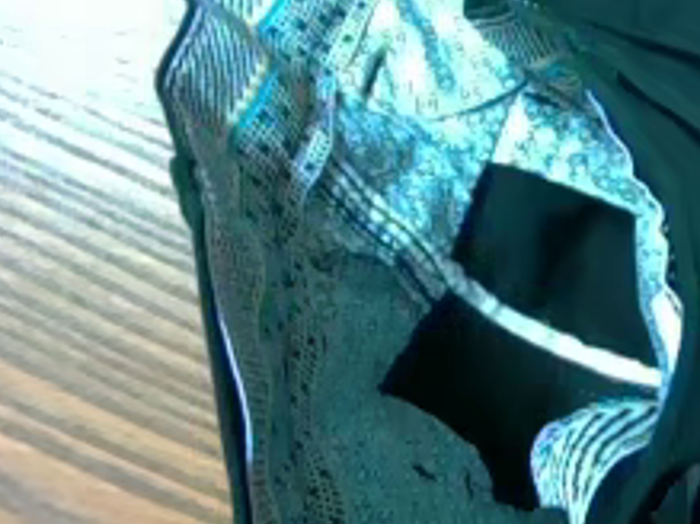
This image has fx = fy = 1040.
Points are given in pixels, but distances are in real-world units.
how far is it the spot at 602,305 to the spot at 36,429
about 0.165 meters
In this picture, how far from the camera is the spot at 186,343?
about 0.320 meters
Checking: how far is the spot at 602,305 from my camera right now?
about 0.285 meters
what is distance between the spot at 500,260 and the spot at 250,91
about 0.081 meters
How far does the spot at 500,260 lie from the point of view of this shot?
about 0.291 meters
